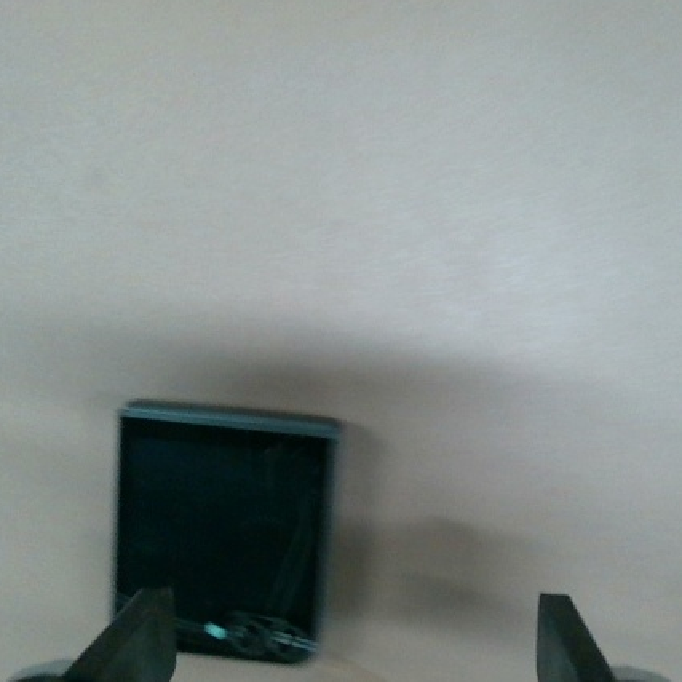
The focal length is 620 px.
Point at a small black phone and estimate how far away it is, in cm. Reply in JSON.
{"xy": [226, 489], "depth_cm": 19.9}
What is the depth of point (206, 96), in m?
0.205
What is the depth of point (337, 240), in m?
0.209
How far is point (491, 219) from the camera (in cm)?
20.7
